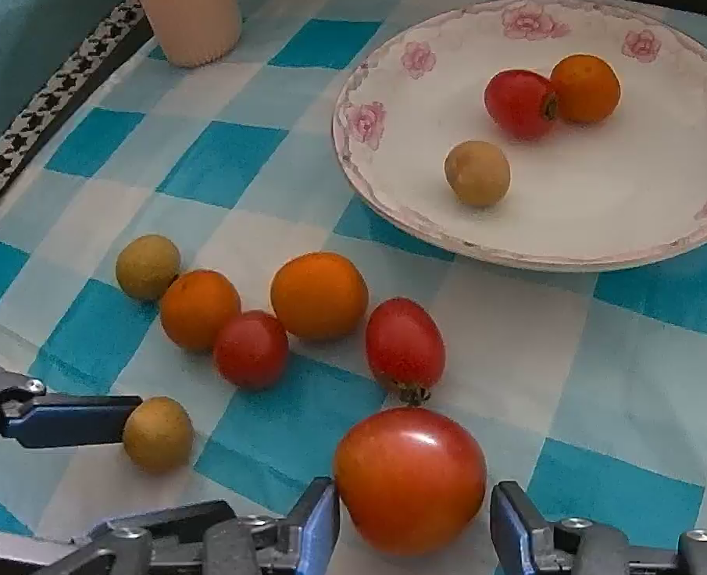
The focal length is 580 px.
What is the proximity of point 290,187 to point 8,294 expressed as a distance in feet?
0.547

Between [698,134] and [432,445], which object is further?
[698,134]

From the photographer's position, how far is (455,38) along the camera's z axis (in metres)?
0.277

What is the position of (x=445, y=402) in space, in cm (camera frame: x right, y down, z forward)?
(3.1, 3.9, 19.1)

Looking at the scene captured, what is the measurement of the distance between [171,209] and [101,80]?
17.9 centimetres

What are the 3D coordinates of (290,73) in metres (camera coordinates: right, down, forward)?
(-0.040, -0.128, 0.332)

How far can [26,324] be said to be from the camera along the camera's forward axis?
0.264m

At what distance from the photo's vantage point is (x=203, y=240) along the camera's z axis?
265 millimetres

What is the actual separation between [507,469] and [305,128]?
0.659 ft

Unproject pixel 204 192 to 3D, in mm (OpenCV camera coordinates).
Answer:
(-75, -49, 285)

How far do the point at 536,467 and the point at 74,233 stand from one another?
26.0 cm

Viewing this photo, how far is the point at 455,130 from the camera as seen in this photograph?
10.16 inches

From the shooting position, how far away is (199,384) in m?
0.219

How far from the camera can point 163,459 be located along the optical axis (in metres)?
0.189

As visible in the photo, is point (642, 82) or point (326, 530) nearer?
point (326, 530)

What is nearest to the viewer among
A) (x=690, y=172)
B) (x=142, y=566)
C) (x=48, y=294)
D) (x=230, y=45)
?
(x=142, y=566)

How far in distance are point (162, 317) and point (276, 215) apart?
0.238 feet

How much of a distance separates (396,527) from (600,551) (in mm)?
58

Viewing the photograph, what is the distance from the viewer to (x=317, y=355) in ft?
0.704

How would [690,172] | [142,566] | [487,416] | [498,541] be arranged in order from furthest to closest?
[690,172], [487,416], [498,541], [142,566]

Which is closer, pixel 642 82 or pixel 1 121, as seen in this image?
pixel 642 82

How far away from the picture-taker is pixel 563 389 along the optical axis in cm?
18.3

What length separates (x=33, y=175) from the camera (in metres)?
0.337
